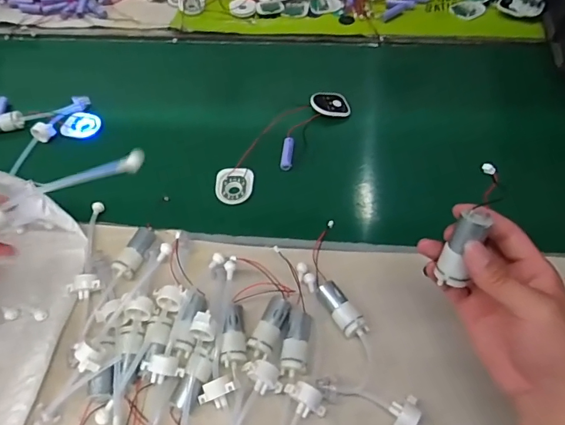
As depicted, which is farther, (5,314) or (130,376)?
(5,314)

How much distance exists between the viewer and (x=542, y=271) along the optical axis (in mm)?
344

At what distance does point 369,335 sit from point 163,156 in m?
0.399

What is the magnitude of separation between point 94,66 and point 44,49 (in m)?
0.120

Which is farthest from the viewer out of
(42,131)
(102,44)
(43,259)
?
(102,44)

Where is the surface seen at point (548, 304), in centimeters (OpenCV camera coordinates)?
(18.3, 6.3, 31.6)

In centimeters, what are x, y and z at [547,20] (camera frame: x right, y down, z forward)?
(45.3, -32.8, 77.1)

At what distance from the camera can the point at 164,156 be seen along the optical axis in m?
0.668

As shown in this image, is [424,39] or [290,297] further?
[424,39]

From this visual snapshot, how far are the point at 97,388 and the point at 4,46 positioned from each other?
0.852 m

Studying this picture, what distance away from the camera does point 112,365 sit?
1.419 feet

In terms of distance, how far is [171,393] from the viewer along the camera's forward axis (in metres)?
0.434

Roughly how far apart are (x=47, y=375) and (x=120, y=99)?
646mm

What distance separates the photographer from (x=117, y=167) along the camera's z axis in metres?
0.407

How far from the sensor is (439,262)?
366 millimetres

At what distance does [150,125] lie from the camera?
26.24 inches

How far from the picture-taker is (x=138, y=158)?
16.02 inches

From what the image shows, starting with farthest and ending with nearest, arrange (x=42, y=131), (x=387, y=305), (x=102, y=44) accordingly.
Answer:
(x=102, y=44)
(x=42, y=131)
(x=387, y=305)

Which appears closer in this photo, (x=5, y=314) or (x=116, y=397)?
(x=116, y=397)

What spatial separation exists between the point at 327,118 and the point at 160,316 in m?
0.373

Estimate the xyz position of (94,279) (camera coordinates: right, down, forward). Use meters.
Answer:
(-0.210, 0.074, 0.493)

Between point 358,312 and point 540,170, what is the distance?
0.630 meters

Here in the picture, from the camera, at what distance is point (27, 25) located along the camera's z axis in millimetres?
840
